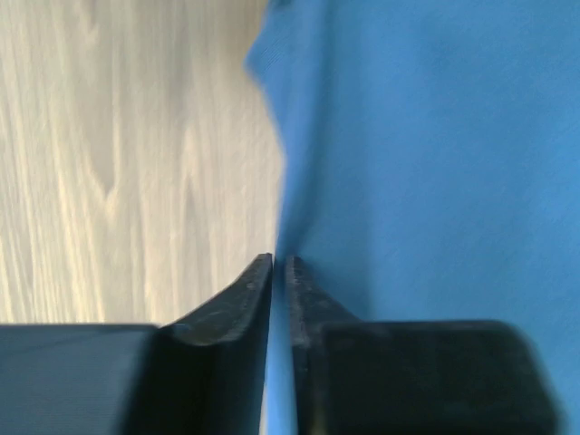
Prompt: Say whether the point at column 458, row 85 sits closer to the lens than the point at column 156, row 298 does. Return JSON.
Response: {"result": true}

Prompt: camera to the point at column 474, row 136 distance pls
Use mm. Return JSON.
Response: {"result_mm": 148}

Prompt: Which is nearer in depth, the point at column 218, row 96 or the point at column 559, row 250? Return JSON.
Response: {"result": "point at column 559, row 250"}

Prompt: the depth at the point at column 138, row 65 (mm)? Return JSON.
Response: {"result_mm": 219}

